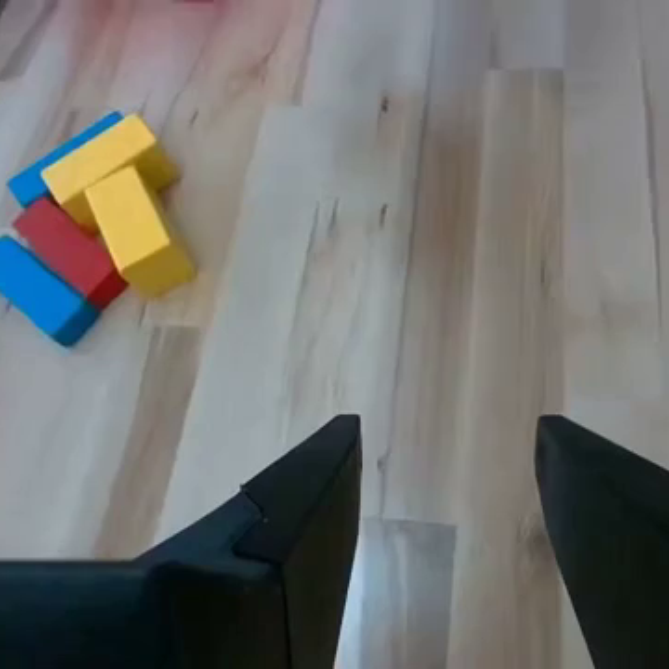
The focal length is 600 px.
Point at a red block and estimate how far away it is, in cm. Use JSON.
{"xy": [71, 251], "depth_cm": 32.0}
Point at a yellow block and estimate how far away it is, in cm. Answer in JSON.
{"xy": [125, 145], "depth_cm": 32.7}
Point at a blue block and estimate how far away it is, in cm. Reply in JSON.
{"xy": [39, 294], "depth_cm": 31.2}
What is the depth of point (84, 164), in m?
0.326
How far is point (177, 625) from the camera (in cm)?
3.6
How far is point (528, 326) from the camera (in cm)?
28.7
